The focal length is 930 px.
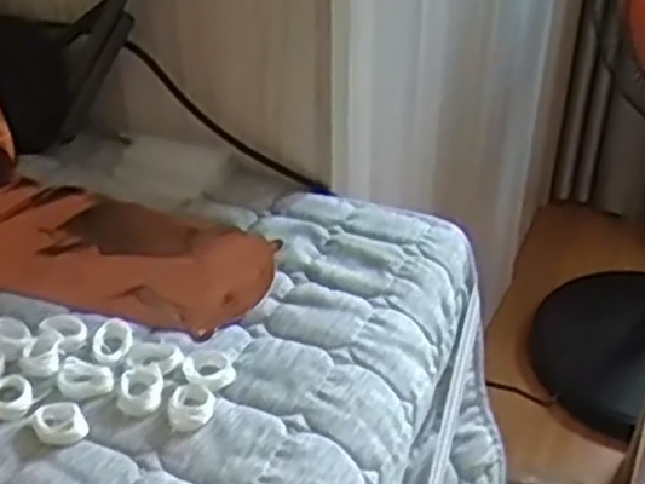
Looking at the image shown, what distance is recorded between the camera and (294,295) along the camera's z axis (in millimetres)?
658

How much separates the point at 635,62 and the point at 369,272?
2.454ft

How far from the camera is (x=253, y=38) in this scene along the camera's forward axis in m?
0.717

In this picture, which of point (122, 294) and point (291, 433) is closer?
point (291, 433)

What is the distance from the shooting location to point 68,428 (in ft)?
1.800

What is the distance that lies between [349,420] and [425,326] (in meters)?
0.114

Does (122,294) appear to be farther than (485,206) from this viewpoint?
No

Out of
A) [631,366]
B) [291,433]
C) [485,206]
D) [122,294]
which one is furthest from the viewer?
[631,366]

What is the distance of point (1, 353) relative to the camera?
23.53 inches

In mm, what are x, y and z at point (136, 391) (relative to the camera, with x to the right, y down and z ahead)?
(-116, 93, 576)

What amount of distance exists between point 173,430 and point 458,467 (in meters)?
0.303

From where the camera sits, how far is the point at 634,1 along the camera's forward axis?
3.957ft

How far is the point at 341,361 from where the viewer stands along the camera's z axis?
605 millimetres

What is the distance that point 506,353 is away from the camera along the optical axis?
150.3 centimetres

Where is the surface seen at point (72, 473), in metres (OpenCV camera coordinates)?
(-0.143, 0.133, 0.530)

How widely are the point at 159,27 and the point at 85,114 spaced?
0.335 feet

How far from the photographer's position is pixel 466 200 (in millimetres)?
1355

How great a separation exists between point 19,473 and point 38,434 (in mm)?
28

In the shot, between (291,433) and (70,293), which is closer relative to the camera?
(291,433)

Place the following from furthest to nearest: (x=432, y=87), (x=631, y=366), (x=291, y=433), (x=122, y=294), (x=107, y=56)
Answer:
(x=631, y=366), (x=432, y=87), (x=107, y=56), (x=122, y=294), (x=291, y=433)

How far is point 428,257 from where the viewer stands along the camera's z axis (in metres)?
0.691

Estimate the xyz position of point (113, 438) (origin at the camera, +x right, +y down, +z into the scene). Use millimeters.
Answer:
(-126, 118, 556)

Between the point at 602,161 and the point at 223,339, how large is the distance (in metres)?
1.397
